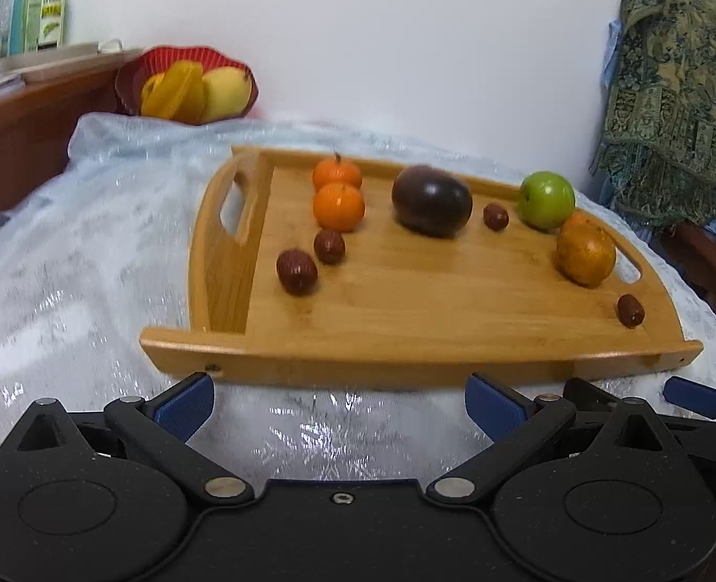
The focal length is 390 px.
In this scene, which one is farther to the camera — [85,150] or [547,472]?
[85,150]

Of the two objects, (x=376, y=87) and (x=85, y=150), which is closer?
(x=85, y=150)

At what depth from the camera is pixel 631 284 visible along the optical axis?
11.32 inches

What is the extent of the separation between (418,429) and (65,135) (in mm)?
498

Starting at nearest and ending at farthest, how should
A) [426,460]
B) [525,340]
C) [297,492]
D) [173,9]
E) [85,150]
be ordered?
[297,492], [426,460], [525,340], [85,150], [173,9]

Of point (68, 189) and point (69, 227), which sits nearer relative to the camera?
point (69, 227)

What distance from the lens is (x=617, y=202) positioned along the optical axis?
1.998ft

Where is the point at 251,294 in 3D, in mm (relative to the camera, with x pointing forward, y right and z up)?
(210, -58, -2)

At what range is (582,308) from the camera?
0.864 ft

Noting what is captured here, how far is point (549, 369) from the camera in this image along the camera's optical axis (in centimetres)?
19.0

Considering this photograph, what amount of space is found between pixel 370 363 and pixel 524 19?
0.744 m

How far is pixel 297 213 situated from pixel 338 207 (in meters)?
0.041

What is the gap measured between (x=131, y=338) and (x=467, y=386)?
0.163 meters

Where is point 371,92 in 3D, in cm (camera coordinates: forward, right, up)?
(64.7, 2.7, 36.1)

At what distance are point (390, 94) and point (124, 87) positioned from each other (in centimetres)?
45.7

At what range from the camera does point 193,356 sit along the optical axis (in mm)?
152

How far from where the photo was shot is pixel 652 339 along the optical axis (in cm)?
24.9

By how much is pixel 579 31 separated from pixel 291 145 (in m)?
0.650

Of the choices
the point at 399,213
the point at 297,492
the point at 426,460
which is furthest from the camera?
the point at 399,213

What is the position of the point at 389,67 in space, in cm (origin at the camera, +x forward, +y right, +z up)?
(62.0, 6.1, 40.0)

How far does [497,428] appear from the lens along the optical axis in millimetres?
113

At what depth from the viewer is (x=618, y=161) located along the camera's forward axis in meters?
0.608

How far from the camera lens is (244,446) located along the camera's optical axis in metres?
0.151
